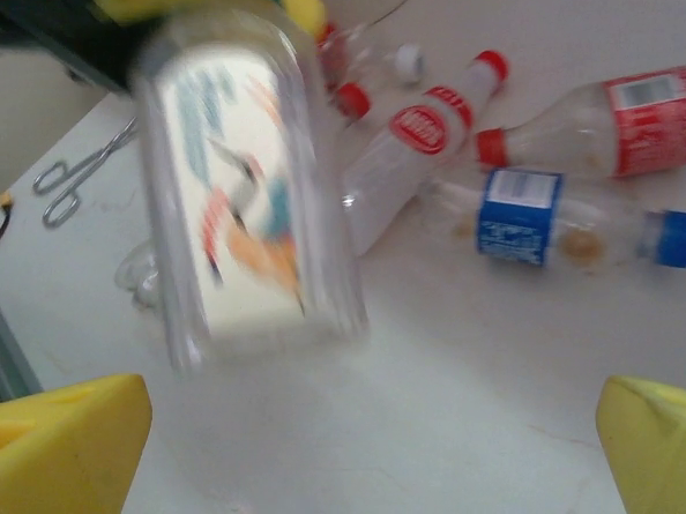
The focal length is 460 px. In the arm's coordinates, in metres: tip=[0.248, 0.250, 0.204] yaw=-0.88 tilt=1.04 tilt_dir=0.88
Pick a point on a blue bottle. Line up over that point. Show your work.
Blue bottle: at (543, 231)
Going straight down, the gripper lands at: (476, 468)
Offset right in the picture ≈ 0.055 m
Offset up in the picture ≈ 0.113 m
Picture right, in the arm's axes = (cos(yaw), sin(yaw)) = (cos(-0.88), sin(-0.88)) = (0.637, -0.771)
Picture up, in the arm's axes = (-sin(yaw), cos(yaw)) = (0.771, 0.637)
Move = offset right × picture right + offset up × picture up = 0.055 × (0.637, -0.771) + 0.113 × (0.771, 0.637) = (0.122, 0.030) m
Goal = tip + move = (0.248, 0.250) + (0.122, 0.030) = (0.370, 0.280) m
Distance to move = √(0.122² + 0.030²) = 0.126 m
Already lined up (within 0.02 m)? 0.126 ≥ 0.02, so no
